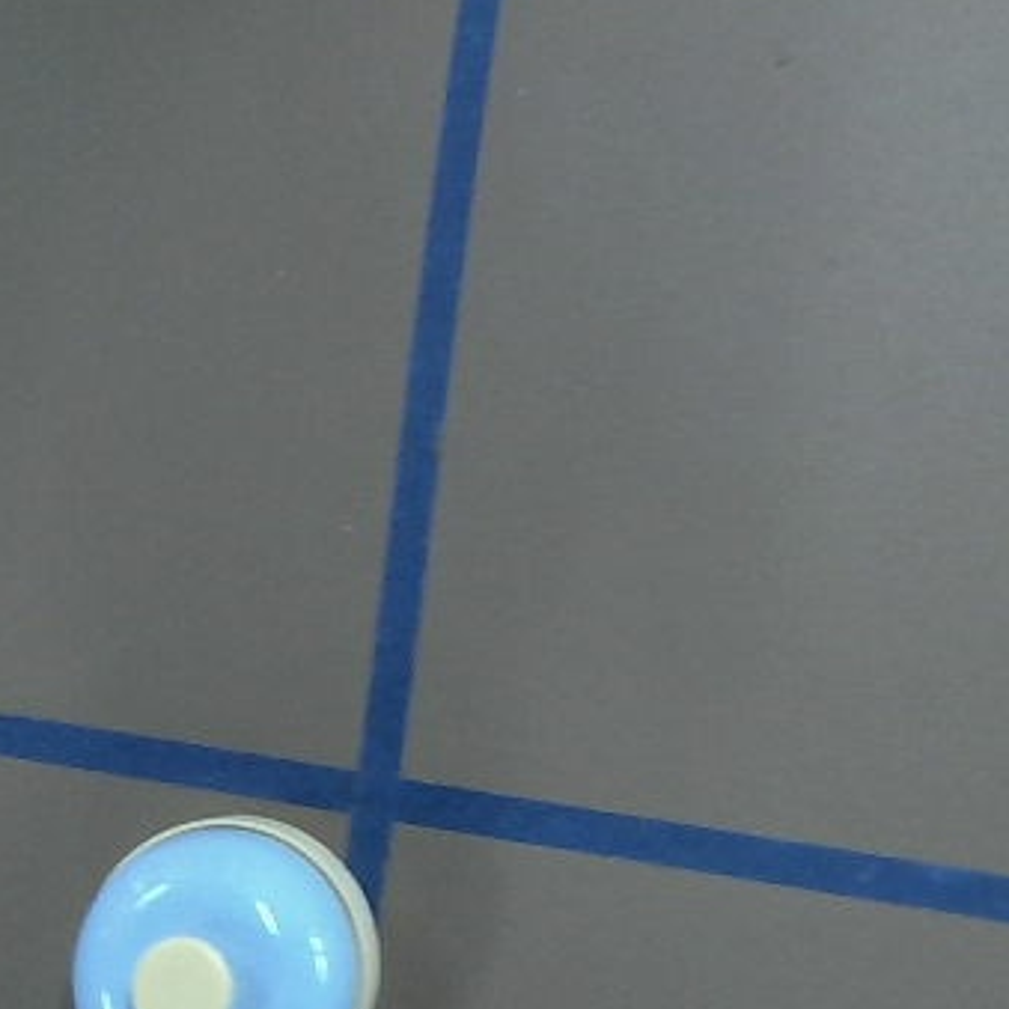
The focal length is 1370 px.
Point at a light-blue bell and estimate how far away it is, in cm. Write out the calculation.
Position in the image: (224, 980)
Opposite edges: (75, 970), (376, 970)
Size in the image = 376 - 75 = 301 px
Real size ≈ 6.2 cm
Depth = focal length · real size / size in the image = 1370 · 6.2 / 301 = 28.2 cm
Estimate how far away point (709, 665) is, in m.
0.31
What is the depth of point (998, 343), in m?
0.31
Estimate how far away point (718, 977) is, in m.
0.30
